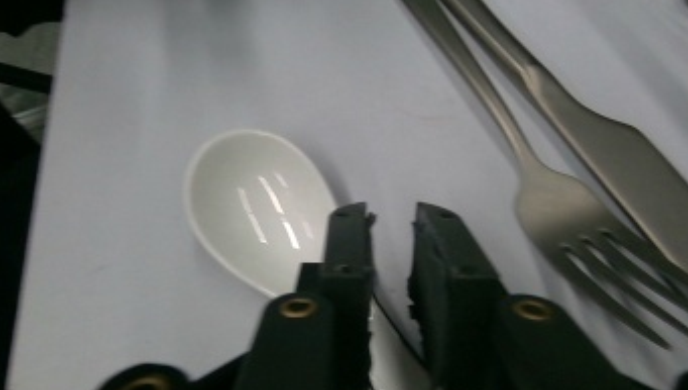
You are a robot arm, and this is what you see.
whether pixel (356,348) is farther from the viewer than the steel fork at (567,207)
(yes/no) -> No
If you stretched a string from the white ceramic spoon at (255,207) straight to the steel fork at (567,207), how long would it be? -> 9.6 centimetres
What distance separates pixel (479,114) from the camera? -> 15.4 centimetres
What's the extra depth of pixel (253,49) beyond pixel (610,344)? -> 9.2 centimetres
